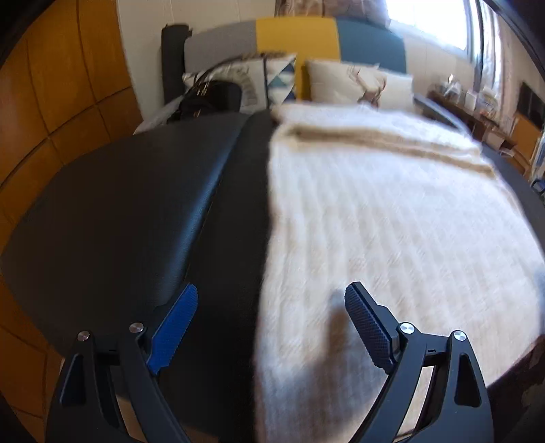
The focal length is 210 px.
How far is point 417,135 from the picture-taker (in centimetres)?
25.4

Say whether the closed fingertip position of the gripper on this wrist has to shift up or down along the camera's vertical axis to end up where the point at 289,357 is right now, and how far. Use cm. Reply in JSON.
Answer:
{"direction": "down", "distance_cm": 3.6}

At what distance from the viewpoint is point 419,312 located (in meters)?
0.10

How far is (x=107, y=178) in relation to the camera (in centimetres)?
32.9

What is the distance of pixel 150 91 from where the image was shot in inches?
40.69

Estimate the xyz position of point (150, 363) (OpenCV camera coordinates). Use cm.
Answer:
(-4.3, 4.9, 5.5)

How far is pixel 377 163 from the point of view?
223mm

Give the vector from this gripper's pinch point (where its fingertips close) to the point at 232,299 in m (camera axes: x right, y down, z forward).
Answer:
(-0.026, 0.016, 0.013)

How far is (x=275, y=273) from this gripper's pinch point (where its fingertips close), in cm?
0.8

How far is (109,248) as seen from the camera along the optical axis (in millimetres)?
195

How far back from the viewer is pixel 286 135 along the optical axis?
258 mm

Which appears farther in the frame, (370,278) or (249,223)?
(249,223)

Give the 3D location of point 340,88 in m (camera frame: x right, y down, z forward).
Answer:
(0.290, -0.560, 0.674)

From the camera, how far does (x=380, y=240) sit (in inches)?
5.70

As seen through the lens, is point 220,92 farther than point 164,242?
Yes

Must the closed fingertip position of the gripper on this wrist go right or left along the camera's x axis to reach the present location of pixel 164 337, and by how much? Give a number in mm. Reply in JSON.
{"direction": "left", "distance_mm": 44}

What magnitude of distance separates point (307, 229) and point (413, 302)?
0.10 m

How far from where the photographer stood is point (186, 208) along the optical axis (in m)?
0.23

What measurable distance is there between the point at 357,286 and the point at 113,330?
0.632 ft

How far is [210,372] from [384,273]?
13.2 centimetres

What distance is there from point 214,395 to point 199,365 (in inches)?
0.91

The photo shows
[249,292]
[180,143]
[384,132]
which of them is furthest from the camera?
[180,143]

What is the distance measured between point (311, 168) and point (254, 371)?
0.633ft

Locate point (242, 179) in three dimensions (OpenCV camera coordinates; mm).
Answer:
(-32, -59, 248)

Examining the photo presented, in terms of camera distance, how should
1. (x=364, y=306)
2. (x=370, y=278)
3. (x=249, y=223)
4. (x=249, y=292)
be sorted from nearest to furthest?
(x=364, y=306)
(x=370, y=278)
(x=249, y=292)
(x=249, y=223)

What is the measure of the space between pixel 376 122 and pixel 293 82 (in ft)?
2.05

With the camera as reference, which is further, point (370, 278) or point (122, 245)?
point (122, 245)
